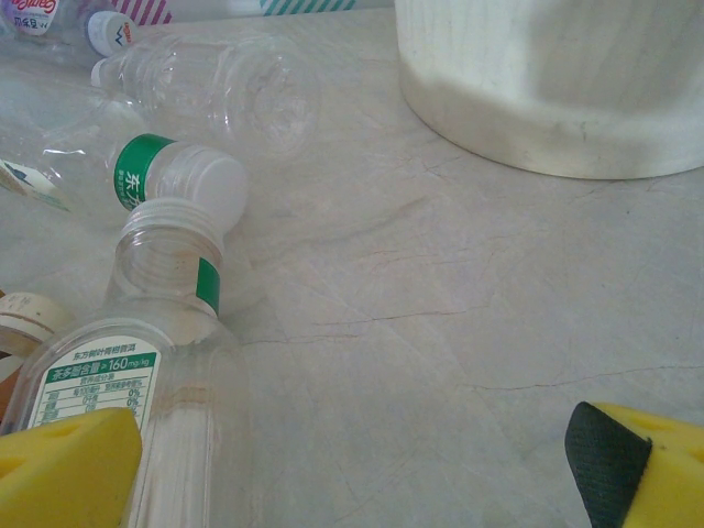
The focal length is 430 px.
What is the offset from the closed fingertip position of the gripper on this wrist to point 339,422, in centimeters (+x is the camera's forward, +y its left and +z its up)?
(6.4, 0.4, -2.2)

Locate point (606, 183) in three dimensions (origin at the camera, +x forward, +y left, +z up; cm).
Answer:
(21.8, -13.2, 4.2)

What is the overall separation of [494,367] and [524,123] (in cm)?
12.0

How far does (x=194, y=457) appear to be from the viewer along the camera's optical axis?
10.7 centimetres

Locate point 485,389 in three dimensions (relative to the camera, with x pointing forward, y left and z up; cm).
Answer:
(15.9, -5.1, -4.6)

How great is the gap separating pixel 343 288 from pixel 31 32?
32.9 cm

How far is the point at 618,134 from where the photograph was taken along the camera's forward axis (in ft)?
0.648

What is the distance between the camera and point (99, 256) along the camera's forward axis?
220 millimetres

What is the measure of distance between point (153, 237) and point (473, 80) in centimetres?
16.2

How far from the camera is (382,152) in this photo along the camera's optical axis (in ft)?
0.824

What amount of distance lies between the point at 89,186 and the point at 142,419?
0.142m

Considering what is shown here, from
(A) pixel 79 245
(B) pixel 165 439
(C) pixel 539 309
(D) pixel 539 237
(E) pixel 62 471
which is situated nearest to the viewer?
(E) pixel 62 471

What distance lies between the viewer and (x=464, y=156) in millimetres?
241

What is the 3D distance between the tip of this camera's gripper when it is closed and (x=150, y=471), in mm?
49

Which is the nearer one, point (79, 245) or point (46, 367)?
point (46, 367)

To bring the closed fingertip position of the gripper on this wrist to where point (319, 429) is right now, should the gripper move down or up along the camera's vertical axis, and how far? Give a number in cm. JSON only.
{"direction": "down", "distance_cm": 2.4}

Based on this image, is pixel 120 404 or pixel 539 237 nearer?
pixel 120 404

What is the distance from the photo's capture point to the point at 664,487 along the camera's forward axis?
6.6 cm

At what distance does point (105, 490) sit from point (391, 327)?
118 millimetres

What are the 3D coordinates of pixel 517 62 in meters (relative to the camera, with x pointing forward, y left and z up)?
(0.189, -0.075, 0.090)

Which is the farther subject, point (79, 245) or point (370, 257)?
point (79, 245)

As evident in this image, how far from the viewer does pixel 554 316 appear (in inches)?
6.88

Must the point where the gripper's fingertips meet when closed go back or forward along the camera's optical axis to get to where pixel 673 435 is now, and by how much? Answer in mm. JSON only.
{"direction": "back", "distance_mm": 20}

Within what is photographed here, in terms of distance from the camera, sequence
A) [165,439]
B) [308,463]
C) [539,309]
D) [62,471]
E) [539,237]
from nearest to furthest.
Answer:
[62,471], [165,439], [308,463], [539,309], [539,237]

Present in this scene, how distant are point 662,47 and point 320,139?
170 mm

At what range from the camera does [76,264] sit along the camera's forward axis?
0.716 feet

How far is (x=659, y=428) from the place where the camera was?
3.00 inches
